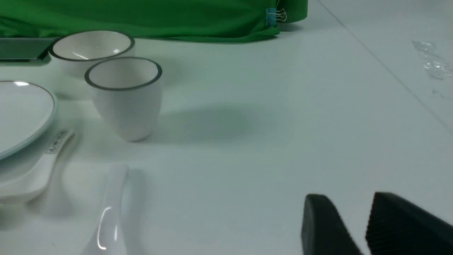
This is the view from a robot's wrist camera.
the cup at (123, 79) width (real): 3 in
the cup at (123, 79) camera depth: 15 in
